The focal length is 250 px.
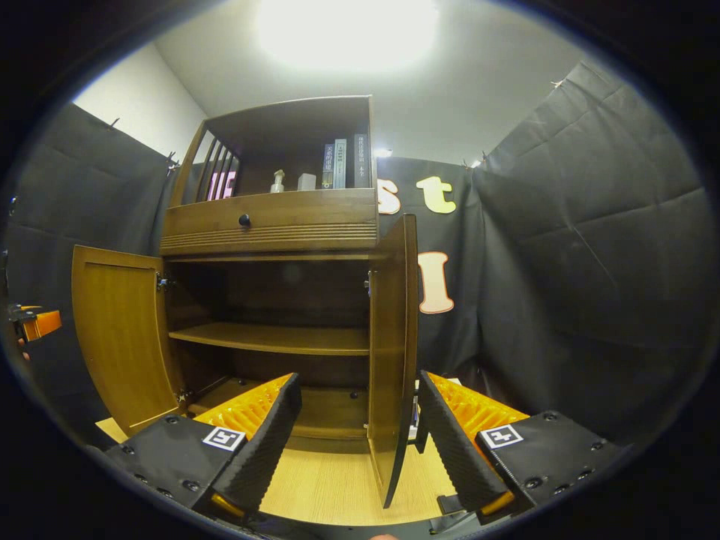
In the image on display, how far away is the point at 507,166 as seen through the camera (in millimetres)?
806

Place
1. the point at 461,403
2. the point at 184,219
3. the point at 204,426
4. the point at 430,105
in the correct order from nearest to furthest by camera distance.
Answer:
the point at 204,426 < the point at 461,403 < the point at 184,219 < the point at 430,105

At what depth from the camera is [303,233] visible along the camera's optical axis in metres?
0.46

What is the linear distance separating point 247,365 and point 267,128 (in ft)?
3.27

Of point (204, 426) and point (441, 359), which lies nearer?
point (204, 426)

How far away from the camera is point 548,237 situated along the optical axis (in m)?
0.60

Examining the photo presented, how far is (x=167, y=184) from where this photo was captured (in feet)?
3.15

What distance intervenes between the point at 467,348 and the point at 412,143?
4.393ft

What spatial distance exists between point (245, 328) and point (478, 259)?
41.10 inches

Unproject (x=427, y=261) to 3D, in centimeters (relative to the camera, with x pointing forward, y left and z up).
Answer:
(107.5, -31.1, 4.6)

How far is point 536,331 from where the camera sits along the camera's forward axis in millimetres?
626

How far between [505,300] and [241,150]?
4.095 feet

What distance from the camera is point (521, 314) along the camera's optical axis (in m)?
0.73

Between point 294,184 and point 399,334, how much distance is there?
791 millimetres

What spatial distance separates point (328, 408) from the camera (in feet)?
2.03

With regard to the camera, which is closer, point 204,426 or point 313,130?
point 204,426

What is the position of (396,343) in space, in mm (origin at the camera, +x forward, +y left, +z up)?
(205, -33, -74)

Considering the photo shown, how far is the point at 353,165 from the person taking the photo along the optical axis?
23.77 inches

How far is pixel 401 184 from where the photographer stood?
1.18m

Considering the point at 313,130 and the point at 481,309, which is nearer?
the point at 313,130

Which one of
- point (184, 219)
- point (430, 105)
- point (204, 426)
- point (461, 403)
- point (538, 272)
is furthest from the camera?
point (430, 105)

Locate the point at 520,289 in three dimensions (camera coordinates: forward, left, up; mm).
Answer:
(748, -594, -79)

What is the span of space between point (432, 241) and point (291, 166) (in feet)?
2.39
